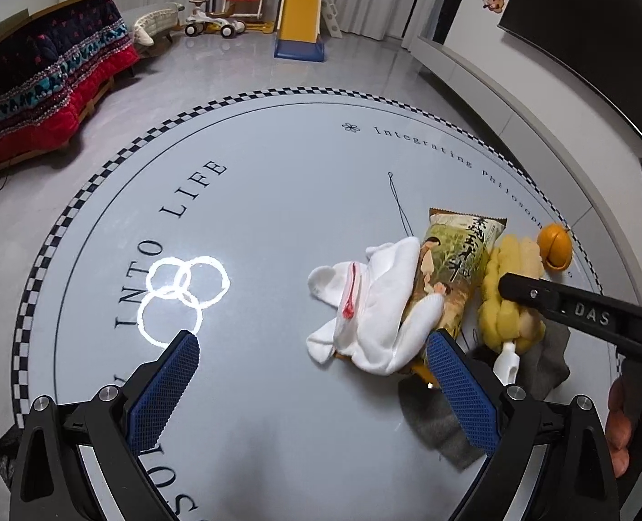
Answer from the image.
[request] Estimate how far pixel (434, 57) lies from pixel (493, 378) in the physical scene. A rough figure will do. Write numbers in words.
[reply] Two hundred twenty-four centimetres
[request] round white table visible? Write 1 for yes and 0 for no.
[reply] 1
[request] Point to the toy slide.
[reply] (299, 22)
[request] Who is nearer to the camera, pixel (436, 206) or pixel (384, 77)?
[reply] Pixel (436, 206)
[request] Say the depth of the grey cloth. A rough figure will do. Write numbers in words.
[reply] Seventeen centimetres
